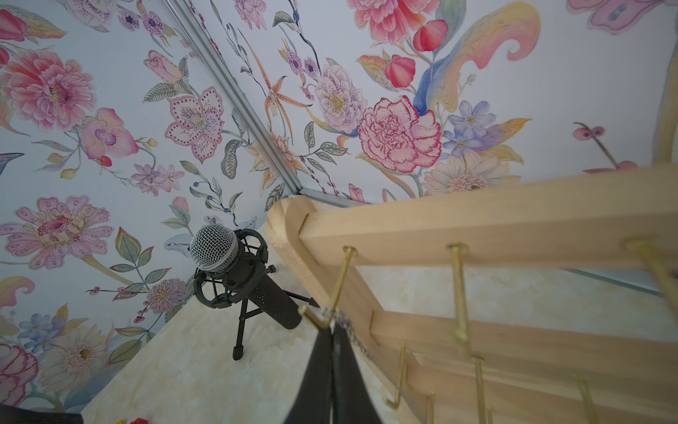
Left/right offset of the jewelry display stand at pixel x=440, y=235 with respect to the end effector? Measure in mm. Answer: right 35 mm
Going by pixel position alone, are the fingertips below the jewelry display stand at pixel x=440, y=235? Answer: yes
